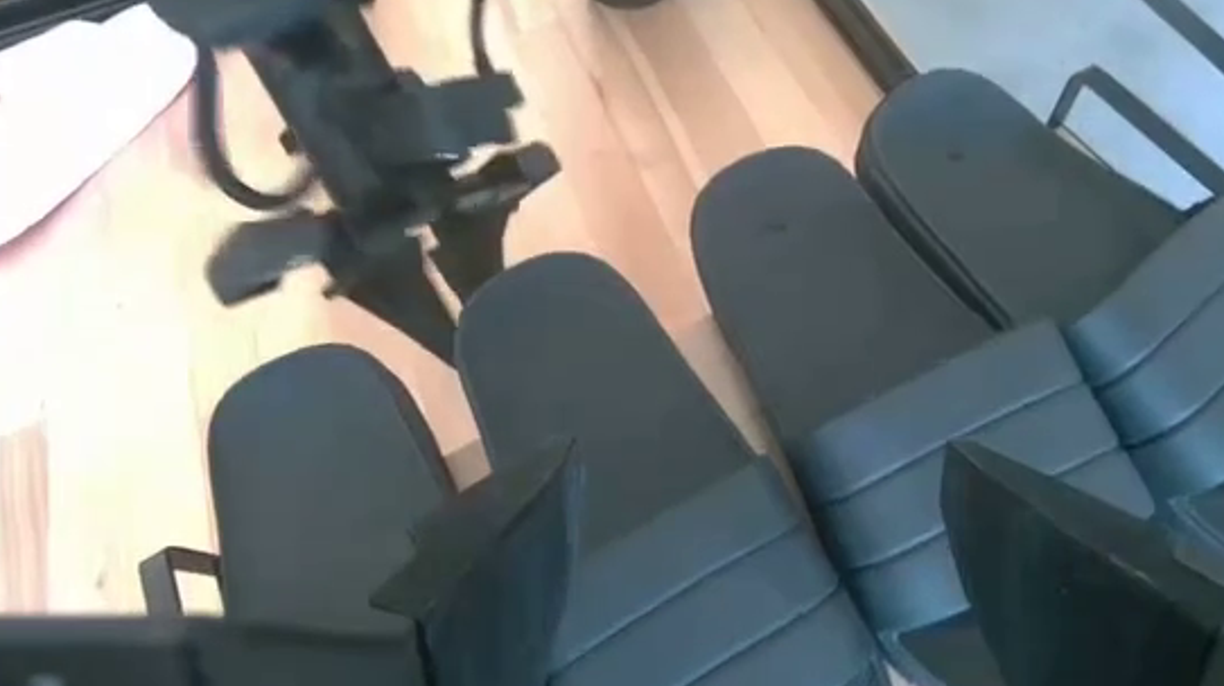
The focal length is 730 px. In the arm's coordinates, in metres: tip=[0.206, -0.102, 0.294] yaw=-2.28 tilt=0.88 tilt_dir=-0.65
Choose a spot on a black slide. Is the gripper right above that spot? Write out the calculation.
Black slide: pixel (1218, 339)
Spot straight below the gripper: (760, 624)
Error right in the image ~ 0.144 m
Error up in the image ~ 0.081 m
Image right, in the arm's axes = (cos(yaw), sin(yaw)) = (cos(-2.28), sin(-2.28)) = (-0.651, -0.759)
Image up, in the arm's axes = (-sin(yaw), cos(yaw)) = (0.759, -0.651)
Move = error right * image right + error up * image up = 0.144 * (-0.651, -0.759) + 0.081 * (0.759, -0.651) = (-0.032, -0.162) m
New position = tip + move = (0.206, -0.102) + (-0.032, -0.162) = (0.174, -0.264) m
Length of the move = sqrt((-0.032)**2 + (-0.162)**2) = 0.165 m
Lined up (within 0.02 m)? 0.165 >= 0.02, so no
